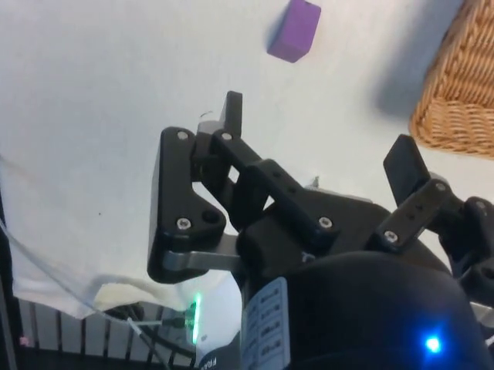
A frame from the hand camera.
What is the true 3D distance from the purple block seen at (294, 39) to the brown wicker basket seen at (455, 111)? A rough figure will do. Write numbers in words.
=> Eighteen centimetres.
